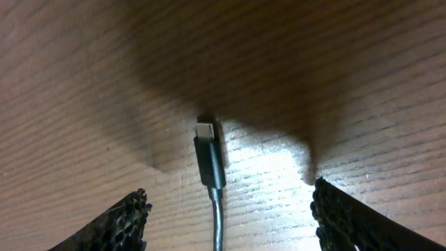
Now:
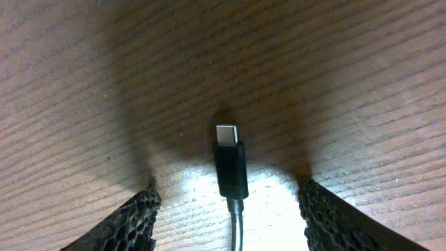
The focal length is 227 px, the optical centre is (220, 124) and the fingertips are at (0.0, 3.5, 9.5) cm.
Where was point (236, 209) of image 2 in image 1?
[215, 197]
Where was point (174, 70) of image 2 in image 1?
[157, 74]
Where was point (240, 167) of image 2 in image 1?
[217, 161]
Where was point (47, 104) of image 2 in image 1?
[54, 103]
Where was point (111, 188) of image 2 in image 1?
[113, 174]
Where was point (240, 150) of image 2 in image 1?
[214, 147]
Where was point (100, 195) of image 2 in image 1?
[103, 180]
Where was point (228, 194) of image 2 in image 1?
[208, 183]
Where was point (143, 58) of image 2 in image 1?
[131, 64]
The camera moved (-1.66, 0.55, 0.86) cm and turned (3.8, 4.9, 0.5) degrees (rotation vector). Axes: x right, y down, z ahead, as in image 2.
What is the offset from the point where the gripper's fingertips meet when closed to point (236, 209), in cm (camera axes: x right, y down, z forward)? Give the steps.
Match in image 1: (215, 197)
Lens distortion: small
With the camera's turn undone = (215, 197) rotated by (-3.8, -4.9, -0.5) degrees = (196, 215)
Disparity in x = 196 - 236 = -40 px
Pixels from centre = 196 - 220 = -24 px
Depth = (focal length * move right - pixels from centre * move ahead) / disparity = (227 * (-1.66) - (-24) * 0.86) / (-40) = (-376.82 - (-20.64)) / (-40) = -356.18 / (-40) = 8.9 cm
Right of the camera = (x - centre x) * depth / focal length = (236 - 220) * 8.9 / 227 = 0.6 cm
Down from the camera = (y - centre y) * depth / focal length = (209 - 124) * 8.9 / 227 = 3.3 cm
From the fingertips = (right, down, depth) - fingertips = (0.6, 3.3, 8.9) - (0.0, 3.5, 9.5) = (0.6, -0.2, -0.6) cm
Would the fingertips close on that exact spot? yes
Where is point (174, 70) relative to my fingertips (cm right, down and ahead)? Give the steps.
Match in image 1: (157, 74)
Lens distortion: small
With the camera's turn undone = (157, 74) rotated by (-3.8, -4.9, -0.5) degrees = (136, 89)
Disparity in x = 136 - 174 = -38 px
Pixels from centre = 136 - 220 = -84 px
Depth = (focal length * move right - pixels from centre * move ahead) / disparity = (227 * (-1.66) - (-84) * 0.86) / (-38) = (-376.82 - (-72.24)) / (-38) = -304.58 / (-38) = 8.0 cm
Right of the camera = (x - centre x) * depth / focal length = (174 - 220) * 8.0 / 227 = -1.6 cm
Down from the camera = (y - centre y) * depth / focal length = (70 - 124) * 8.0 / 227 = -1.9 cm
From the fingertips = (right, down, depth) - fingertips = (-1.6, -1.9, 8.0) - (0.0, 3.5, 9.5) = (-1.6, -5.4, -1.5) cm
Would the fingertips close on that exact spot? no
